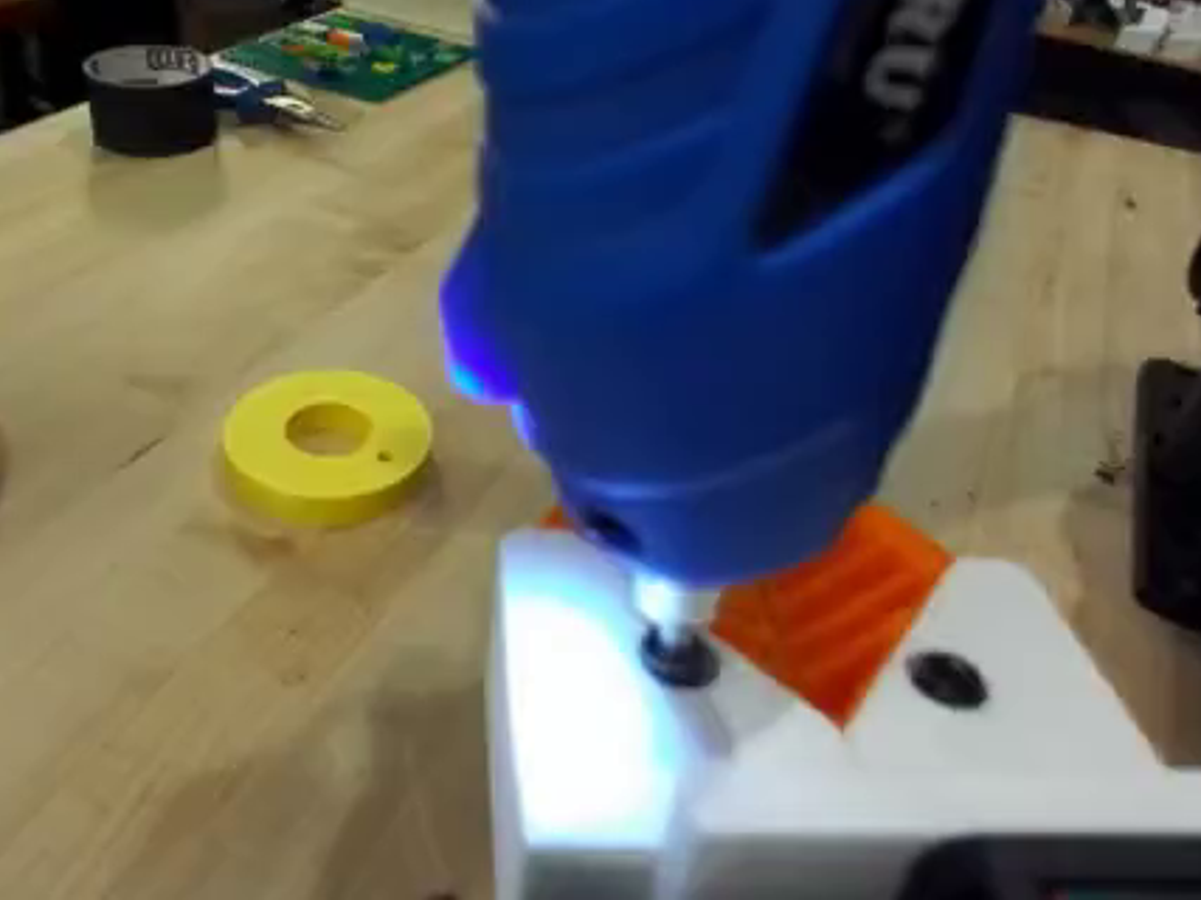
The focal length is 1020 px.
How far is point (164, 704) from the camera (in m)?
0.336
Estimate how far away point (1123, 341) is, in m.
0.562
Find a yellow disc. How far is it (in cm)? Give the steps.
Location: (327, 431)
Endpoints: (223, 448), (428, 448)
Span in the image = 428 - 223 = 205 px
True span ≈ 8.4 cm
Distance = focal length × true span / span in the image = 1020 × 8.4 / 205 = 41.8 cm
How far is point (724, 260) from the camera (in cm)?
9.6
